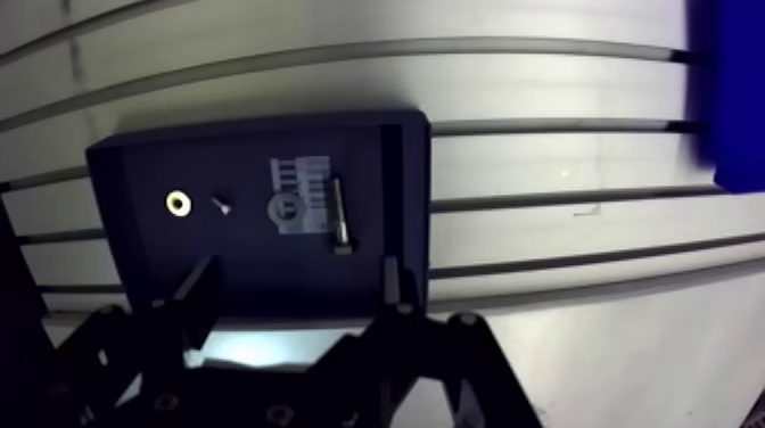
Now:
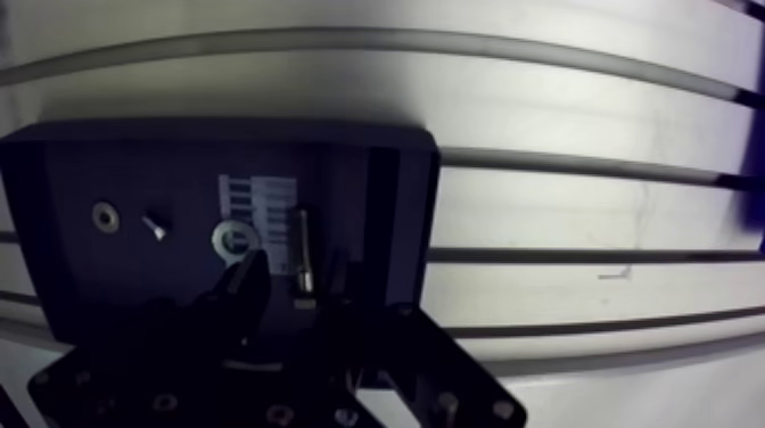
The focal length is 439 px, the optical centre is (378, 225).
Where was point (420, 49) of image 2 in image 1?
[408, 53]
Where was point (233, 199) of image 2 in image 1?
[283, 177]
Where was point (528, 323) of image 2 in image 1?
[522, 259]
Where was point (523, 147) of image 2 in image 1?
[494, 116]
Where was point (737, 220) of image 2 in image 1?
[689, 159]
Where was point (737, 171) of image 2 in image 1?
[681, 117]
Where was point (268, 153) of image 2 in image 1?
[306, 139]
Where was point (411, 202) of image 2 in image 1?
[414, 161]
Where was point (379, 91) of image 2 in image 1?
[383, 86]
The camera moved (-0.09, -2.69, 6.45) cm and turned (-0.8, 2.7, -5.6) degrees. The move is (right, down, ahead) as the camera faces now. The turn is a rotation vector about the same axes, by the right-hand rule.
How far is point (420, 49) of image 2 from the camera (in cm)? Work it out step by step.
Match in image 1: (408, 53)
Lens distortion: too large to triangulate
Depth by eye ~ 17.0 cm
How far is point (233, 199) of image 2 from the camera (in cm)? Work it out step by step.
Match in image 1: (283, 177)
Lens distortion: small
With the camera's turn undone = (283, 177) rotated by (0.8, -2.7, 5.6) degrees = (266, 160)
Disparity in y = 160 - 199 = -39 px
Pixels from centre = 160 - 225 = -65 px
Depth = (focal length * move down - pixels from centre * move ahead) / disparity = (439 * (-2.69) - (-65) * 6.45) / (-39) = (-1180.91 - (-419.25)) / (-39) = -761.66 / (-39) = 19.5 cm
